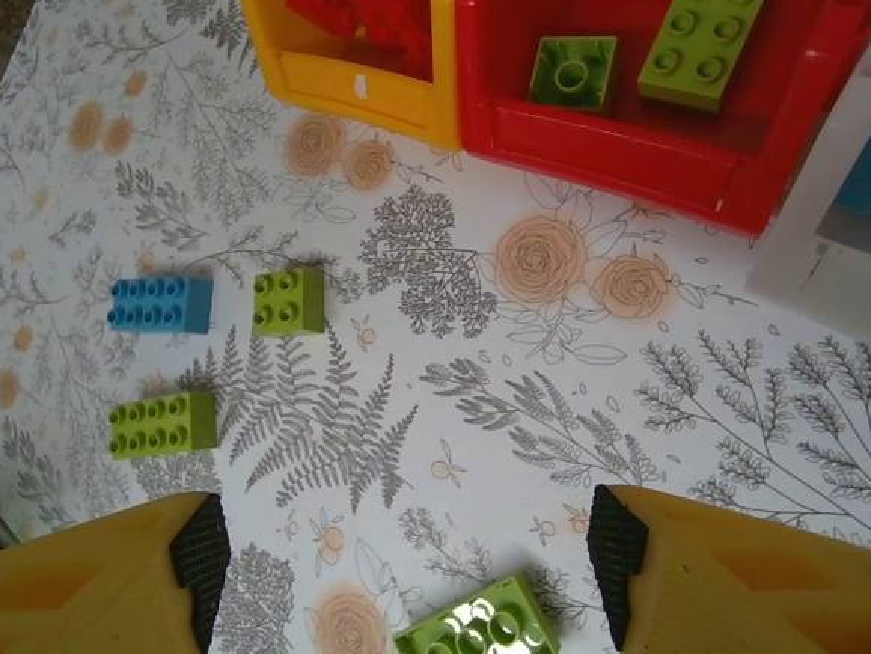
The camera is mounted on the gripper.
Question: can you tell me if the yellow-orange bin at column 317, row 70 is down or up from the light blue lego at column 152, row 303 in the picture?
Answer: up

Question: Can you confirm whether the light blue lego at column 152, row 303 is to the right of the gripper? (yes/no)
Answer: no

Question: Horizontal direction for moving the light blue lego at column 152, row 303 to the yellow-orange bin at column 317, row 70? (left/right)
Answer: right

